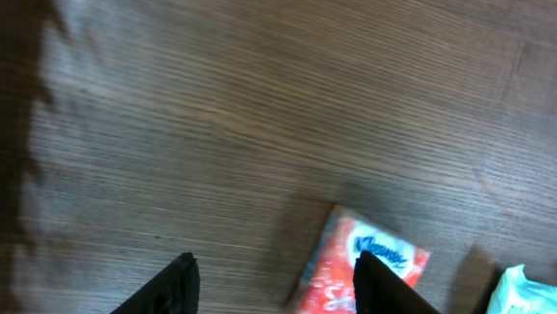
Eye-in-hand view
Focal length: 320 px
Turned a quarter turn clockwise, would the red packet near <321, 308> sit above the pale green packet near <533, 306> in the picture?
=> yes
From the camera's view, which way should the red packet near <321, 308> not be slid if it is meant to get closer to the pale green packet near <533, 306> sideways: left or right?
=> left
